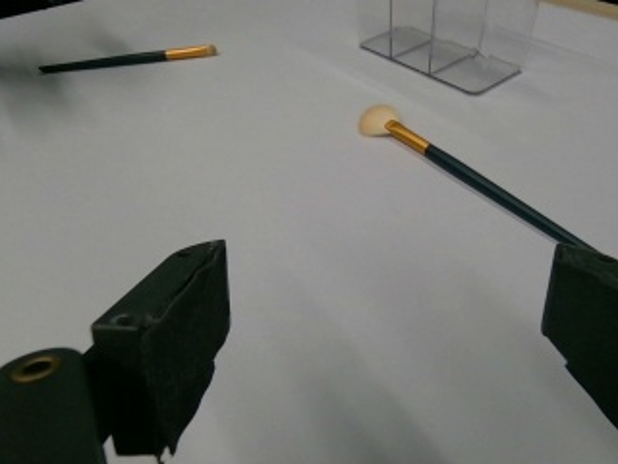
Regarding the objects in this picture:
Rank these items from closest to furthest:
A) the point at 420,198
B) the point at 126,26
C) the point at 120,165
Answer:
the point at 420,198 → the point at 120,165 → the point at 126,26

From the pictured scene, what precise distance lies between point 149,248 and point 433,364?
0.149 meters

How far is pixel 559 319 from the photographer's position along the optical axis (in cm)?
8.7

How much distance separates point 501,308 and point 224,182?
0.163 meters

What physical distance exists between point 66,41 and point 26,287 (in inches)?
12.94

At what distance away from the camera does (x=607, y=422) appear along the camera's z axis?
13.0 cm

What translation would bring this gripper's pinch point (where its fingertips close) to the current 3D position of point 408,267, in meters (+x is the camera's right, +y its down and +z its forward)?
(0.027, 0.010, 0.076)

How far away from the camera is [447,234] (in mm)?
197

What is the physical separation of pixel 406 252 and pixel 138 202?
155 mm

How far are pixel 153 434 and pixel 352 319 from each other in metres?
0.114

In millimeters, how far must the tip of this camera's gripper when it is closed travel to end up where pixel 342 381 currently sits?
66

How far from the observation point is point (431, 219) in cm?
20.6

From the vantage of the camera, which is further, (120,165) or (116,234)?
(120,165)

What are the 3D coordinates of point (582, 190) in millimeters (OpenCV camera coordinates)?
(142, -22, 205)

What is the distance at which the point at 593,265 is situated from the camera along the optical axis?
78mm

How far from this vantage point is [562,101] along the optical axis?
265 mm

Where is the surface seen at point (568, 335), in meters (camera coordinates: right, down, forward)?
(0.055, 0.022, 0.085)

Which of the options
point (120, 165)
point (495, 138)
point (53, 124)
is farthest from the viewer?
point (53, 124)

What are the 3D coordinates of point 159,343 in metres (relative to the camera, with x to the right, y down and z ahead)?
(-0.023, 0.017, 0.066)

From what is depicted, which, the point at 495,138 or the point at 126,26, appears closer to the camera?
the point at 495,138

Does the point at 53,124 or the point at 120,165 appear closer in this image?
the point at 120,165

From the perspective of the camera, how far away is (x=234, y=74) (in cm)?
34.8

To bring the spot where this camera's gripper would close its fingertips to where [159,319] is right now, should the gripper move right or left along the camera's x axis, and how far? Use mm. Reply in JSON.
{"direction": "left", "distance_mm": 41}

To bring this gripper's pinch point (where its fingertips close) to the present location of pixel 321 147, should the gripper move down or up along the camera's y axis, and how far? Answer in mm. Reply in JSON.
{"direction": "up", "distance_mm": 59}

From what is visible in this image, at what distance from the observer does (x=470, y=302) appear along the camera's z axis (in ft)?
0.556

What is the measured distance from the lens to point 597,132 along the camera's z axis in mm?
238

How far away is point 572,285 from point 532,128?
0.199m
